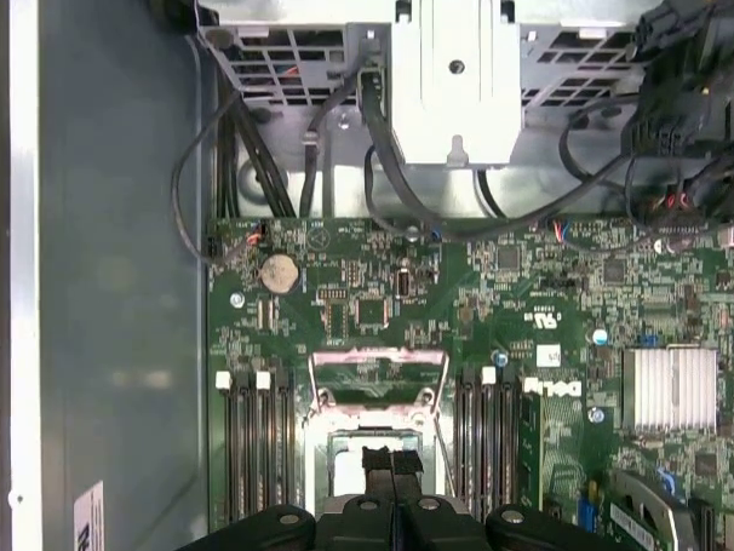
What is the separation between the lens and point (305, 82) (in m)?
0.238

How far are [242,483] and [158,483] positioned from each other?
6.4 cm

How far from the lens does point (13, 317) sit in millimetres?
111

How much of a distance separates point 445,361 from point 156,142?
0.581 feet

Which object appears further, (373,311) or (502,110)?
(373,311)

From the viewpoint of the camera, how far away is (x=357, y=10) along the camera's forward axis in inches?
7.19

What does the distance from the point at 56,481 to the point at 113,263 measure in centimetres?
7.2

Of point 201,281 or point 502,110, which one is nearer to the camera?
point 502,110

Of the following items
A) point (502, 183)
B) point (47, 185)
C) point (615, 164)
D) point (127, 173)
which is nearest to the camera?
point (47, 185)

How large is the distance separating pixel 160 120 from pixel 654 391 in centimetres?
27.9

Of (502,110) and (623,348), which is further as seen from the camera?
(623,348)

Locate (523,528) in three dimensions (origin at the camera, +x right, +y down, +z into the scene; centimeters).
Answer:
(3.4, 5.5, 10.2)

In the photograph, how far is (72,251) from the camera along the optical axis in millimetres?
143

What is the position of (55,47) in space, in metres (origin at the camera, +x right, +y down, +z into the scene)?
(-0.089, -0.065, 0.136)

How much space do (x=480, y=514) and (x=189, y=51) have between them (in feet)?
0.941

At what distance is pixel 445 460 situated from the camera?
258 mm

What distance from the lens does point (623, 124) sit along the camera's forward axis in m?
0.279

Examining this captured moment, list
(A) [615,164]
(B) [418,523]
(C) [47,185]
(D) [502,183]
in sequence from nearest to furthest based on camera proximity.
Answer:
1. (B) [418,523]
2. (C) [47,185]
3. (A) [615,164]
4. (D) [502,183]

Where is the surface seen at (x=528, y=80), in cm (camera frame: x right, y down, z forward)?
(7.9, -9.5, 23.5)

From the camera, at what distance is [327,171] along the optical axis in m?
0.276

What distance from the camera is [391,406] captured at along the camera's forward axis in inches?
10.07

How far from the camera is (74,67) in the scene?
145 millimetres

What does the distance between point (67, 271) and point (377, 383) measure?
0.538ft
